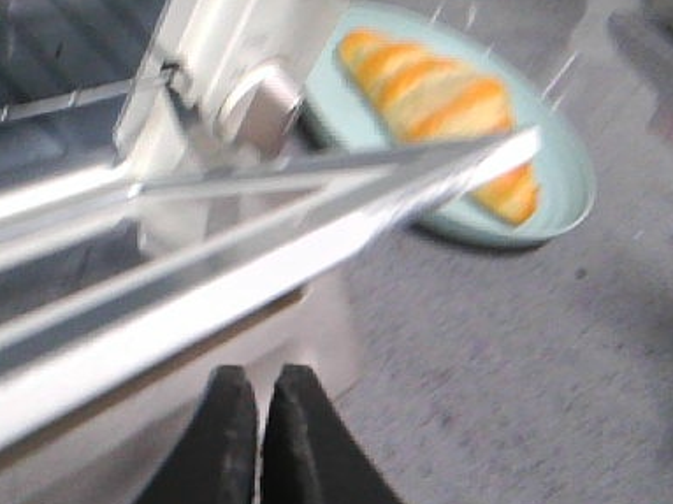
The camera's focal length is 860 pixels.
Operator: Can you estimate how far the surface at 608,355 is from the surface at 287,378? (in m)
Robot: 0.377 meters.
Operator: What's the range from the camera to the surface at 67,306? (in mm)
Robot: 147 millimeters.
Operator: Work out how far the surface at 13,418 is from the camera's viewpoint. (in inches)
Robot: 4.4 inches.
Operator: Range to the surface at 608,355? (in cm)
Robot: 45.6 centimeters.
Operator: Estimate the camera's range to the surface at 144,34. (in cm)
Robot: 30.2 centimeters.
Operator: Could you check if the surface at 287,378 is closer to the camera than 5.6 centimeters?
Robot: No.
